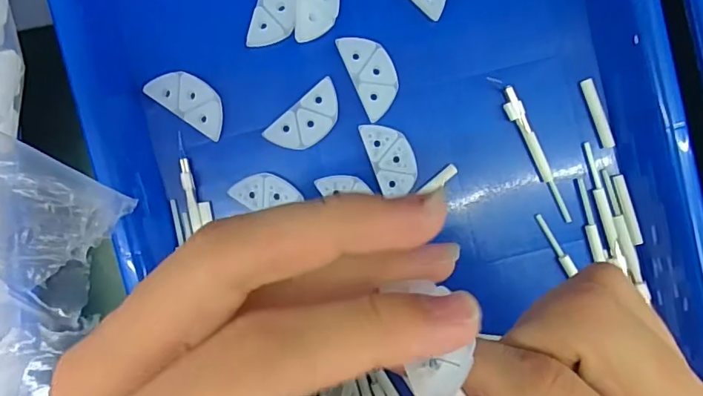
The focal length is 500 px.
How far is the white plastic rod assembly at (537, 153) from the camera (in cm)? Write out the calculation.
Endpoints: (504, 88), (570, 222)
Real span ≈ 7.1 cm
Apparent span = sqrt((570 - 504)^2 + (222 - 88)^2) = 149 px
Depth = focal length * real span / apparent span = 500 * 7.1 / 149 = 23.8 cm
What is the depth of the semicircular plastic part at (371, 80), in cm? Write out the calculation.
Endpoints: (340, 38), (377, 121)
Real span ≈ 4.2 cm
Apparent span = sqrt((377 - 340)^2 + (121 - 38)^2) = 91 px
Depth = focal length * real span / apparent span = 500 * 4.2 / 91 = 23.1 cm
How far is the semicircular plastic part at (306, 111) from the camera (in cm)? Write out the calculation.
Endpoints: (264, 138), (331, 78)
Real span ≈ 4.1 cm
Apparent span = sqrt((331 - 264)^2 + (138 - 78)^2) = 90 px
Depth = focal length * real span / apparent span = 500 * 4.1 / 90 = 22.8 cm
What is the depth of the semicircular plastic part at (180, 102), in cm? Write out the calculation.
Endpoints: (144, 85), (219, 138)
Real span ≈ 4.2 cm
Apparent span = sqrt((219 - 144)^2 + (138 - 85)^2) = 92 px
Depth = focal length * real span / apparent span = 500 * 4.2 / 92 = 22.8 cm
